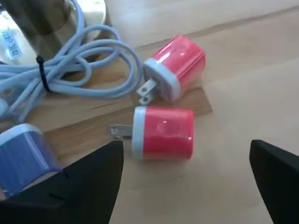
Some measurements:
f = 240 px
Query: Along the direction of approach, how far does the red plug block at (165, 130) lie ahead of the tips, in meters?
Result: 0.027 m in the pointing direction.
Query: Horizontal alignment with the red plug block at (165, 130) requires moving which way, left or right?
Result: I'm going with left.
